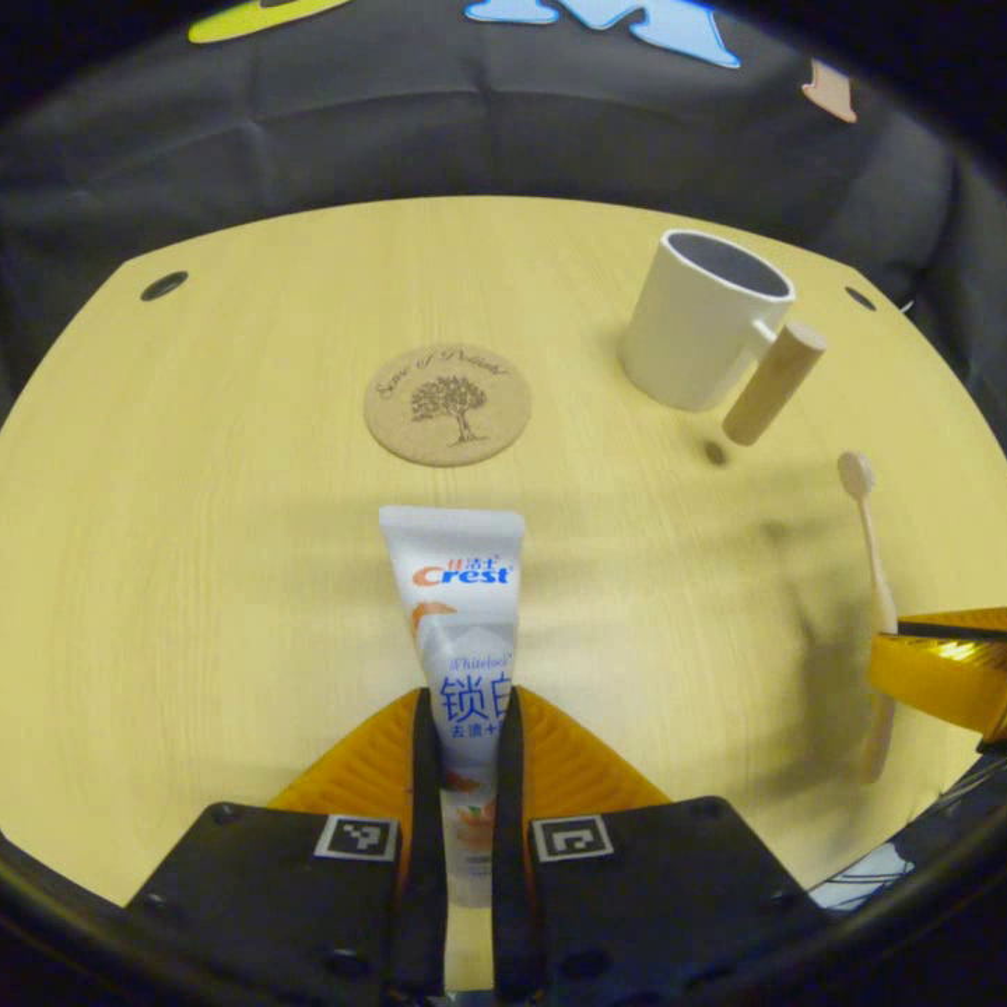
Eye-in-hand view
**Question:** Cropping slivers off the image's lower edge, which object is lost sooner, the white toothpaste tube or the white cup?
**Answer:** The white toothpaste tube

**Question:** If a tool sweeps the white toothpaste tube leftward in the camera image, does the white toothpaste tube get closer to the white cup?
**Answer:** No

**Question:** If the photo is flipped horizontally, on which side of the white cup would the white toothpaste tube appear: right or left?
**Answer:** Right

